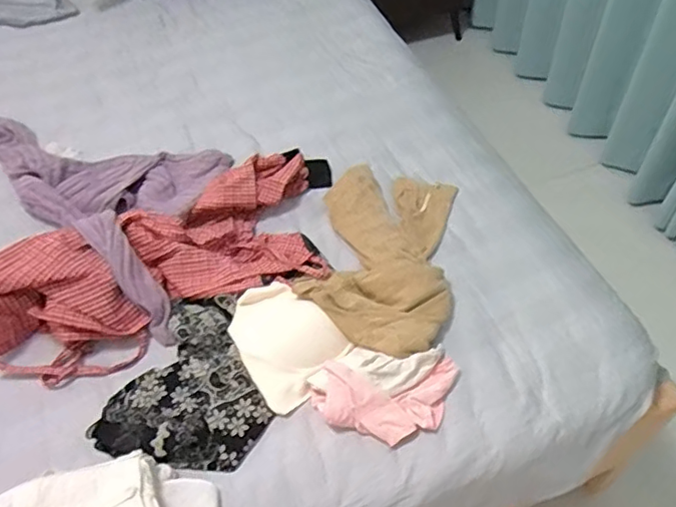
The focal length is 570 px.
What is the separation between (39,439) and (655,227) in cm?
161.5

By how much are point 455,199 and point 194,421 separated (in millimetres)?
610

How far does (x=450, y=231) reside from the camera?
101.8cm

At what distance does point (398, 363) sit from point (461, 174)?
1.575 ft

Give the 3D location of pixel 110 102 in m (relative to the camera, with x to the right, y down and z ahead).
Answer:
(-0.538, -0.359, 1.404)

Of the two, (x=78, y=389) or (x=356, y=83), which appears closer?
(x=78, y=389)

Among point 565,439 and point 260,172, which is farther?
point 260,172

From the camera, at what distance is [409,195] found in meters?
1.08

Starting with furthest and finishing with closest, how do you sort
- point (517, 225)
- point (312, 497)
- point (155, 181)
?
1. point (155, 181)
2. point (517, 225)
3. point (312, 497)

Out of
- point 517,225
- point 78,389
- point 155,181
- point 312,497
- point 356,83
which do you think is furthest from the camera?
point 356,83

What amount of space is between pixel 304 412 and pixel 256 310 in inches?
7.06

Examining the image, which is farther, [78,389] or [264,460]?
[78,389]

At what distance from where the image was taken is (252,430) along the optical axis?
0.80 m

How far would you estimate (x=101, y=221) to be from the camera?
953 millimetres

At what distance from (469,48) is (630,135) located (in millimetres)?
1002

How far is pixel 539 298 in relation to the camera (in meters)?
0.91

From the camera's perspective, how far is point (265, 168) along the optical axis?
3.586ft

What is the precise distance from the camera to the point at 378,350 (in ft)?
2.68

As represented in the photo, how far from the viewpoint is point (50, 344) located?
3.124ft

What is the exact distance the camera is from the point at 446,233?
1013 mm

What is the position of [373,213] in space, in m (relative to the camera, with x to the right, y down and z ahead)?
(0.063, -0.071, 1.017)

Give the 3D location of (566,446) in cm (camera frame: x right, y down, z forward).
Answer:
(32.9, 27.7, 79.7)

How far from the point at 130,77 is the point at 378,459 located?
3.731ft
